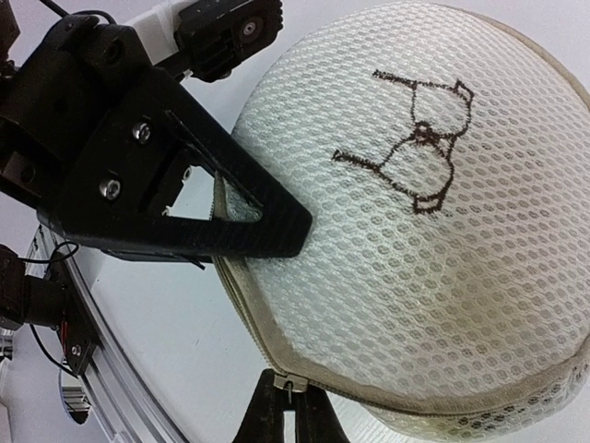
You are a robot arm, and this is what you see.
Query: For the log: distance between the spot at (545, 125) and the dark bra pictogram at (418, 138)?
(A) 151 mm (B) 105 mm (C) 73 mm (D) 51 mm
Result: D
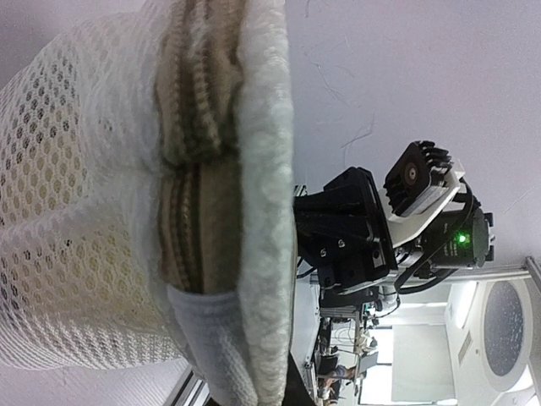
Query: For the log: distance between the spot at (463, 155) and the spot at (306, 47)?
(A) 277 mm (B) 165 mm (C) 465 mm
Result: C
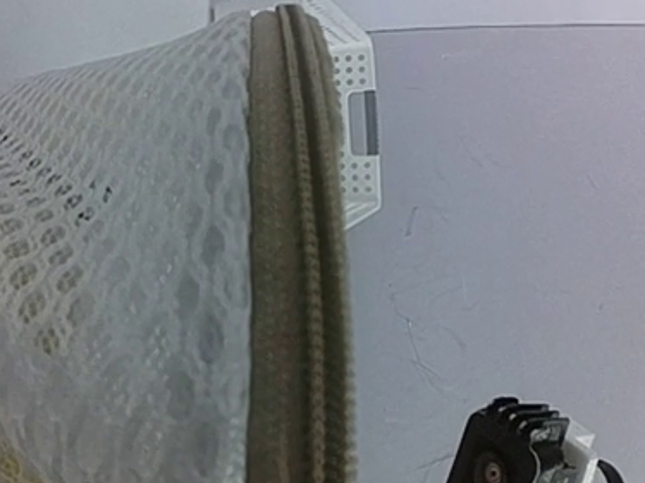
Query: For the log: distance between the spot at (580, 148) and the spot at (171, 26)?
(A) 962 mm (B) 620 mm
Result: B
